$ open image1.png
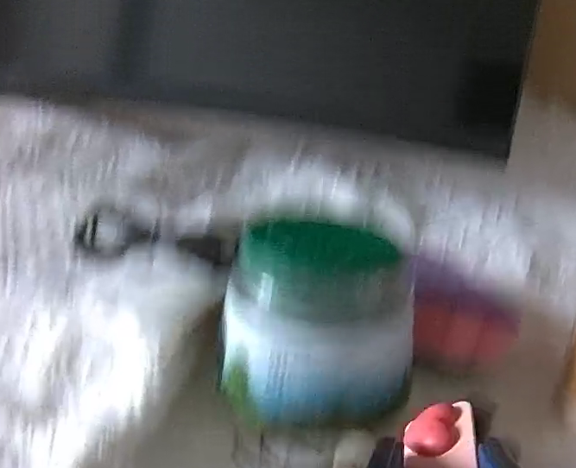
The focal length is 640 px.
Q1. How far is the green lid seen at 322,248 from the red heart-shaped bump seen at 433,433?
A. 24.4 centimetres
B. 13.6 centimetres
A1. B.

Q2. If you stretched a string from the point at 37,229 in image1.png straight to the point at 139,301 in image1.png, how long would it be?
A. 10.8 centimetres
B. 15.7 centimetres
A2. A.

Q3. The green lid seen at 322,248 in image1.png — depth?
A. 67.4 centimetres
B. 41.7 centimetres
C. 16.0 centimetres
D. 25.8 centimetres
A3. D.

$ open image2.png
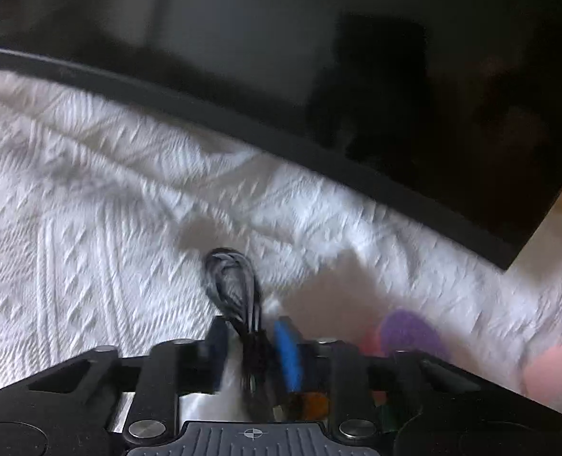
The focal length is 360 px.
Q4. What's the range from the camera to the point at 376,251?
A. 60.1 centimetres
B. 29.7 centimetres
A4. B.

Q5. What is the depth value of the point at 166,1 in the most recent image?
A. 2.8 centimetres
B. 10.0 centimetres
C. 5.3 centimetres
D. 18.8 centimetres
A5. D.

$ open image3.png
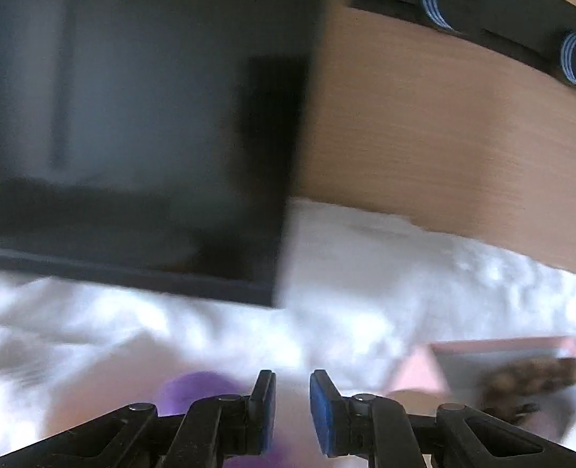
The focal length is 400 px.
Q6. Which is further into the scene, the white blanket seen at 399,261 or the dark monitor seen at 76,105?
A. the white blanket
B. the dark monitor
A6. A.

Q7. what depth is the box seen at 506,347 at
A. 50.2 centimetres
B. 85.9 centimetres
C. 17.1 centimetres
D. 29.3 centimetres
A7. D.

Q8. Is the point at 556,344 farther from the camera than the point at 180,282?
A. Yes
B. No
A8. A.

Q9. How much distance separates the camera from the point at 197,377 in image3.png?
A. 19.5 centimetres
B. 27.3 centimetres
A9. B.

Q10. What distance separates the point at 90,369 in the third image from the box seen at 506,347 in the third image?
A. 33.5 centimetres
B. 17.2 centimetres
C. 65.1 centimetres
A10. A.

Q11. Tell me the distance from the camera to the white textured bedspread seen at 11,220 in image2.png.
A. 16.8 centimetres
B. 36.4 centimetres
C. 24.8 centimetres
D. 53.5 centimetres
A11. A.

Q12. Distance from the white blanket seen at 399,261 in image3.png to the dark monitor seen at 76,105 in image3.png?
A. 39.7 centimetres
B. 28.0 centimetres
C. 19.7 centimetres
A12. B.

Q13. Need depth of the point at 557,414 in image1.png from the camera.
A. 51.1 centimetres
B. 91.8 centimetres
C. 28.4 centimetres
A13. C.

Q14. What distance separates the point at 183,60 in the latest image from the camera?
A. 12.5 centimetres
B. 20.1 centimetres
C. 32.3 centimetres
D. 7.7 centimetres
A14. B.

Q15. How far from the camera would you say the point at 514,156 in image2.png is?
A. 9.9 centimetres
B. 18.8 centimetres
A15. B.

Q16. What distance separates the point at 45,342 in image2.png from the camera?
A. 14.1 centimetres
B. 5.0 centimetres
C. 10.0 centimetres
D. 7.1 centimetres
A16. A.

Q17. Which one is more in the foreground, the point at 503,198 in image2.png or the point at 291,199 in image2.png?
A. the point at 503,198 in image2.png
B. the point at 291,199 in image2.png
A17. A.

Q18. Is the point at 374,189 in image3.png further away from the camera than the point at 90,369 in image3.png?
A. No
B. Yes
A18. B.

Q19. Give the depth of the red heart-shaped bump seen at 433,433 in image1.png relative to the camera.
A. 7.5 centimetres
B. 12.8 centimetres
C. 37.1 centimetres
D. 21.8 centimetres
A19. B.

